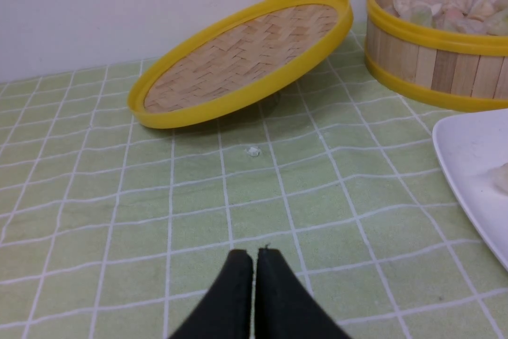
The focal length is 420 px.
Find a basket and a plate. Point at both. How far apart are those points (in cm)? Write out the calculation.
Basket: at (465, 73), depth ≈ 38.1 cm
Plate: at (484, 139), depth ≈ 35.0 cm
Difference in the image plane ≈ 6.1 cm
Depth difference = 38.1 − 35.0 = 3.1 cm
Distance = √(difference in the image plane² + depth difference²) = √(6.1² + 3.1²) = 6.8 cm
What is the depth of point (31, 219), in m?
0.367
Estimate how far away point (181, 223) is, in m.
0.338
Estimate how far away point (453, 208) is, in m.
0.310
